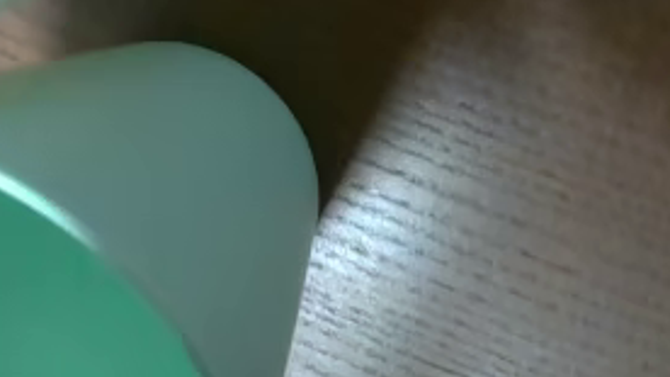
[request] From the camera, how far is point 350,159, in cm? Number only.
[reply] 15.7
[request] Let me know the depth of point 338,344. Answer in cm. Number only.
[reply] 17.3
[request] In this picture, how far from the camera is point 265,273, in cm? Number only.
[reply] 10.2
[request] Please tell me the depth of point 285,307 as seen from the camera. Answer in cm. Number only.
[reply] 10.9
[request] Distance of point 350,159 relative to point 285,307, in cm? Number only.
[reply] 5.4
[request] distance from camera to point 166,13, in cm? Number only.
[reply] 15.3
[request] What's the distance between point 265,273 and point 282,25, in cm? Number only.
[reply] 6.4
